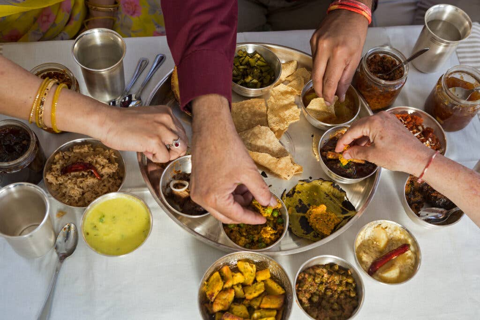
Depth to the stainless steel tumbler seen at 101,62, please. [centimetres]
91.4 cm
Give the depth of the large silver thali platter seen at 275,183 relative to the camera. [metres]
0.893 m
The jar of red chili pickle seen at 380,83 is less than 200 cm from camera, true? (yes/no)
yes
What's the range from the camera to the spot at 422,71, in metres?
1.018 m
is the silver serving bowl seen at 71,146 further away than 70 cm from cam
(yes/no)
yes
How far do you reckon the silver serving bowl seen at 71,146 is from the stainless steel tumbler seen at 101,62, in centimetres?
14.5 cm
